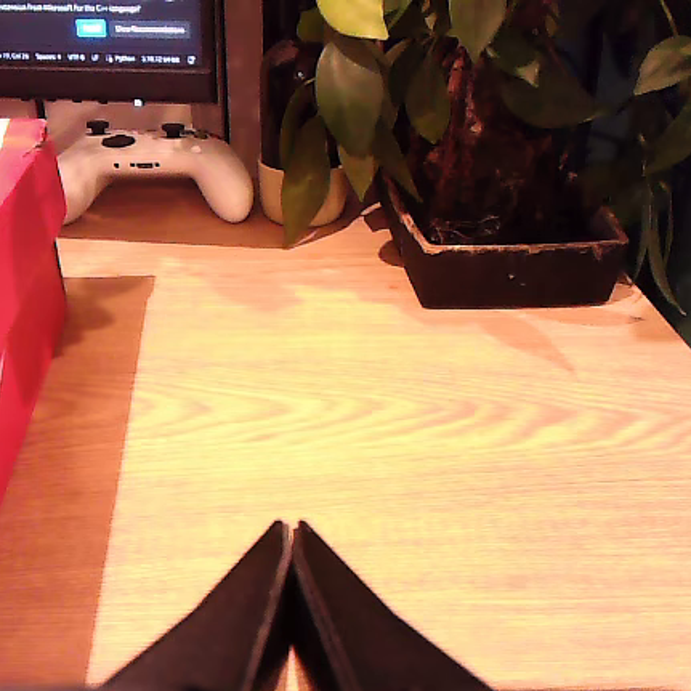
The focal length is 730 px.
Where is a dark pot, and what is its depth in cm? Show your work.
Position in the image: (531, 273)
Opposite edges: (396, 242), (620, 271)
Apparent size = √((620 − 396)² + (271 − 242)²) = 226 px
Physical size ≈ 13.4 cm
Distance = focal length × physical size / apparent size = 730 × 13.4 / 226 = 43.3 cm
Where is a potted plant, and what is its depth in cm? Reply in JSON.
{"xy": [456, 96], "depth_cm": 42.5}
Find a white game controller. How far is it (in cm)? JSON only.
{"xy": [103, 156], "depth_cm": 54.5}
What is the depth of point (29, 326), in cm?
35.0
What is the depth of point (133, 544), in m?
0.294
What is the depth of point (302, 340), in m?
0.417
